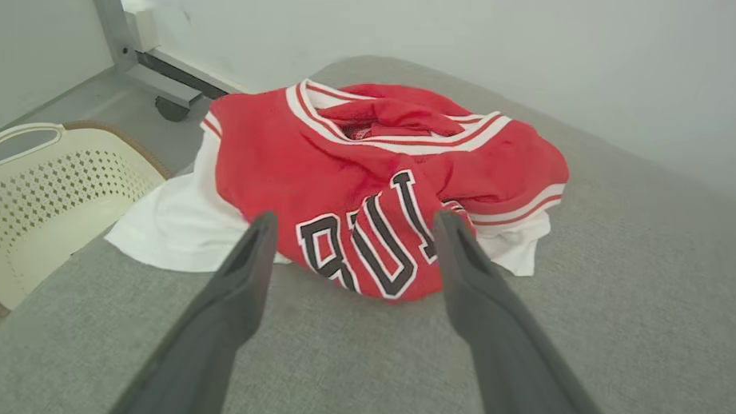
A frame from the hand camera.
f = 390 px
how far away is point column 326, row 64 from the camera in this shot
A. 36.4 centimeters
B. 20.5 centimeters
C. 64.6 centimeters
C. 64.6 centimeters
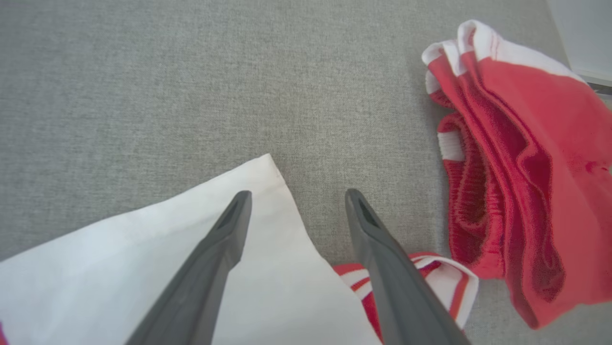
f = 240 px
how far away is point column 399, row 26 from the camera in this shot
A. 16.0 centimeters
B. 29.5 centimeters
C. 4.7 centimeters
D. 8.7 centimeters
A. 16.0 centimeters
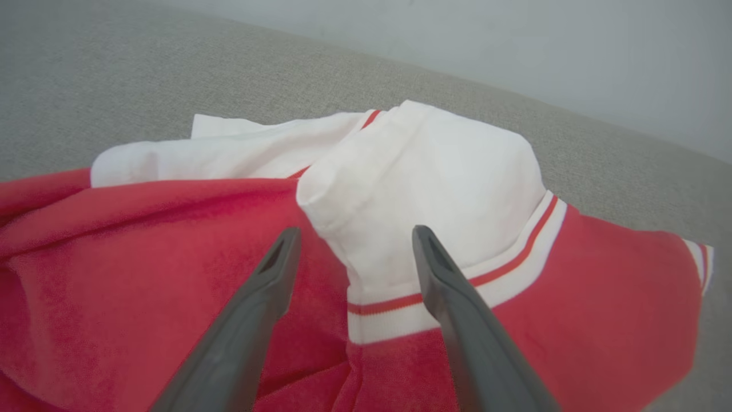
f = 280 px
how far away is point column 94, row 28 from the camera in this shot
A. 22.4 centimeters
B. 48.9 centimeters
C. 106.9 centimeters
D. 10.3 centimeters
A. 22.4 centimeters
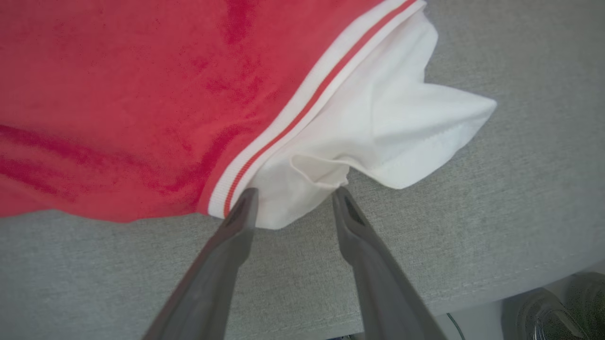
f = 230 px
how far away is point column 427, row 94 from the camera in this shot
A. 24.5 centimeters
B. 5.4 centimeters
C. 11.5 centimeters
C. 11.5 centimeters
